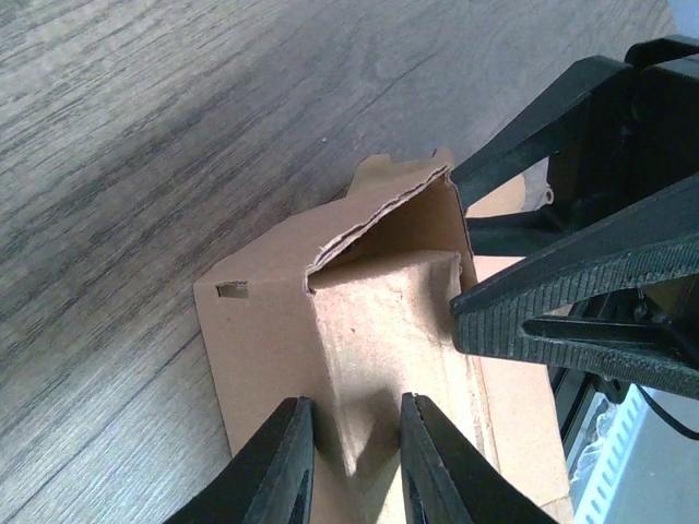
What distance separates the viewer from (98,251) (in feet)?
0.467

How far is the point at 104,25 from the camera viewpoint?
0.476ft

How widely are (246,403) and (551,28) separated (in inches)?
12.48

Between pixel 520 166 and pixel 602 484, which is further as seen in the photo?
pixel 602 484

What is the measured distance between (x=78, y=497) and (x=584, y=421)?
0.301m

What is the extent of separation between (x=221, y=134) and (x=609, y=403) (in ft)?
1.068

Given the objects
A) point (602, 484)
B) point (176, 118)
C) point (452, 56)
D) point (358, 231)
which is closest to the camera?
point (358, 231)

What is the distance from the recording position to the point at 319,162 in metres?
0.191

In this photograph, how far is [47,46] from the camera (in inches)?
5.36

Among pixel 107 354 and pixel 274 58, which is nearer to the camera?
pixel 107 354

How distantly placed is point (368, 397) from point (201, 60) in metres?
0.143

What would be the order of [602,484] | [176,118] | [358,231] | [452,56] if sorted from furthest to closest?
[602,484] → [452,56] → [176,118] → [358,231]

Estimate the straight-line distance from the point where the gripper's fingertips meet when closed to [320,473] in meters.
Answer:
0.016

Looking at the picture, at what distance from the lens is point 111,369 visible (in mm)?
143

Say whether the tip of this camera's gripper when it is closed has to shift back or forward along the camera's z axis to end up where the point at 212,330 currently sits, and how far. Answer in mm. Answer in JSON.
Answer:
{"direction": "forward", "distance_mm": 51}

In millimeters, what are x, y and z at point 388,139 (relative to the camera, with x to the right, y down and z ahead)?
(17, -63, 213)

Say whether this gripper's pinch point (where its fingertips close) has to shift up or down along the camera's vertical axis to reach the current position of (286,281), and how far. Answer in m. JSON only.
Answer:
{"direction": "up", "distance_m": 0.031}

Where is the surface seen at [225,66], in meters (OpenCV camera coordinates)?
(-0.051, -0.079, 0.168)

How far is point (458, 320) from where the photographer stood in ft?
0.322

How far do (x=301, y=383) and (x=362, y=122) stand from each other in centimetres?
14.5

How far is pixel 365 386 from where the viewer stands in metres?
0.091

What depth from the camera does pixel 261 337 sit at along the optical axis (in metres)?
0.111

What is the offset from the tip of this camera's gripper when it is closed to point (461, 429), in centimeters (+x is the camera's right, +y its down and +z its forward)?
(2.7, 0.7, 1.3)

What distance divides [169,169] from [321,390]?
0.356ft

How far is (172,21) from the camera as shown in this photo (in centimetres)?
15.7

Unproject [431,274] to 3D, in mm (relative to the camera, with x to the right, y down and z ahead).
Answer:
(19, 2, 104)

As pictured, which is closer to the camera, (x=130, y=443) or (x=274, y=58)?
(x=130, y=443)
